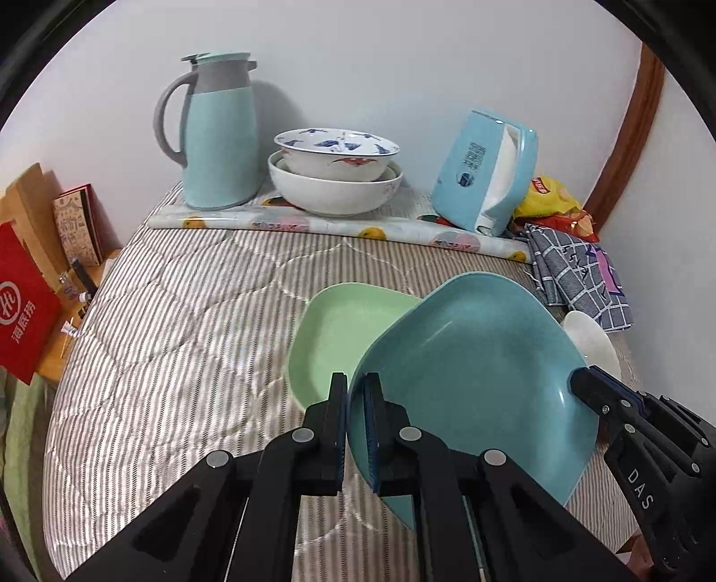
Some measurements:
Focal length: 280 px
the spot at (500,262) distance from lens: 389 mm
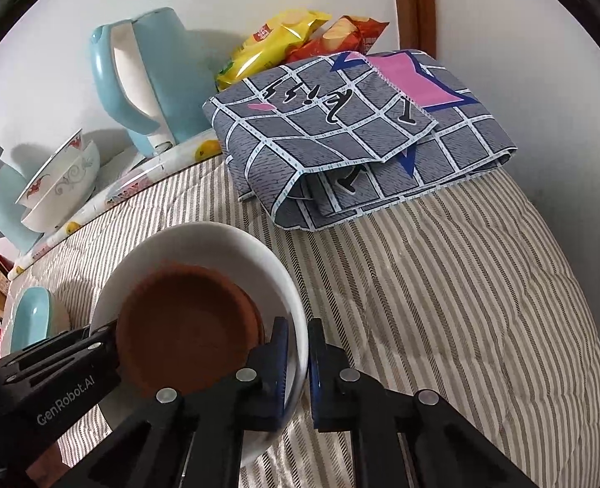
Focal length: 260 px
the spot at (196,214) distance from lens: 227 mm
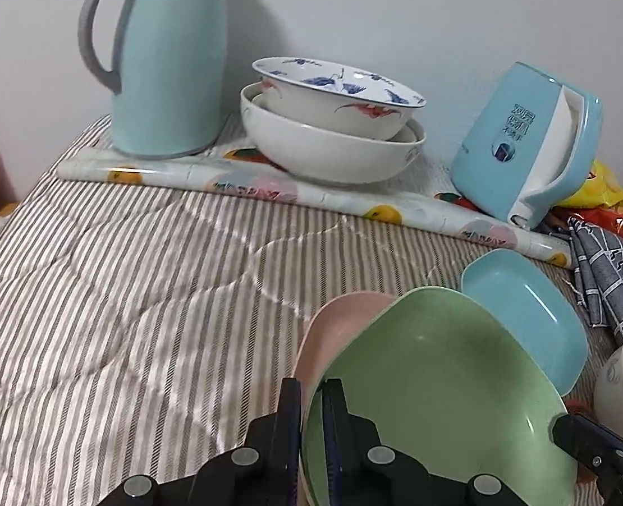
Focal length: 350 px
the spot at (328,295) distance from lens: 254 mm
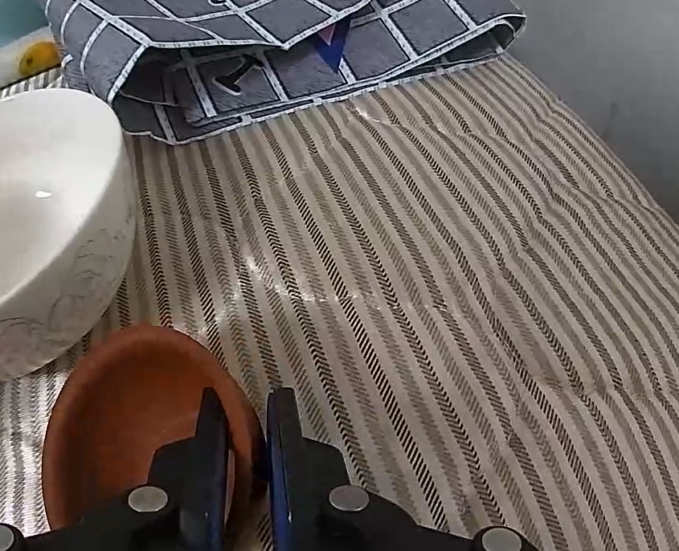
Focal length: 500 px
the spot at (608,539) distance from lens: 124 mm
